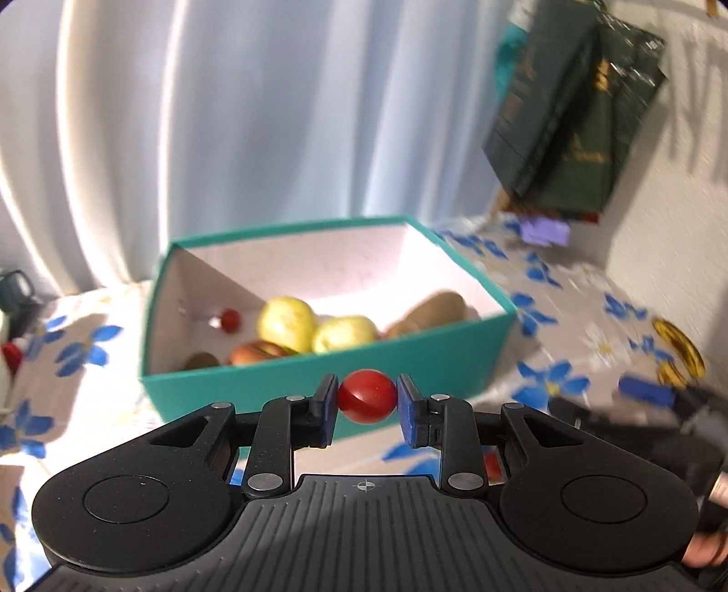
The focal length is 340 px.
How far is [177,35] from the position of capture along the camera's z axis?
264 mm

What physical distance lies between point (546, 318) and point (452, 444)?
0.429m

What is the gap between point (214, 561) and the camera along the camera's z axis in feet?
0.122

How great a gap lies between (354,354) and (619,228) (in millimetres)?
615

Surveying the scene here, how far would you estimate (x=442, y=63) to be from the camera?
449mm

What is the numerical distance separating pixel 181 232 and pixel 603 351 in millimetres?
612

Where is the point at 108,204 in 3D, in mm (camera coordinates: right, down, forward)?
(-341, -127, 347)

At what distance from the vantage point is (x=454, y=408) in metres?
0.094

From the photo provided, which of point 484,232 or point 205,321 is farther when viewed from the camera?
point 484,232

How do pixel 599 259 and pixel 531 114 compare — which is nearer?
pixel 531 114

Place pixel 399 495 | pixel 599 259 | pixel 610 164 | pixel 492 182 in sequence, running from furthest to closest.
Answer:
pixel 492 182 → pixel 599 259 → pixel 610 164 → pixel 399 495

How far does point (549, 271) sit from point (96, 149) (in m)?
0.742

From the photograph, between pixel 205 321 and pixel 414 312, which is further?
pixel 205 321

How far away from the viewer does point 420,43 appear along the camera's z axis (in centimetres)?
42.2

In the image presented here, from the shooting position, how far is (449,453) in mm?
70

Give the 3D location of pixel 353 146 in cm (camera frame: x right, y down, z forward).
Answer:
(-1.6, -24.2, 50.0)

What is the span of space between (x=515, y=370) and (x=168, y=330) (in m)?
0.357

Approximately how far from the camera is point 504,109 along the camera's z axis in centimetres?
45.5

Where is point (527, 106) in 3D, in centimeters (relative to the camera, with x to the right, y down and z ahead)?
(23.3, -27.5, 38.6)

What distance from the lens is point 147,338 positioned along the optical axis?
20.4 cm

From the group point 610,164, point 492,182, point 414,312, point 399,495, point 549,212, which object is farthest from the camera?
point 492,182

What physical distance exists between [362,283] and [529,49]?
0.441 meters

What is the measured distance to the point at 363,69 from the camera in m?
0.426
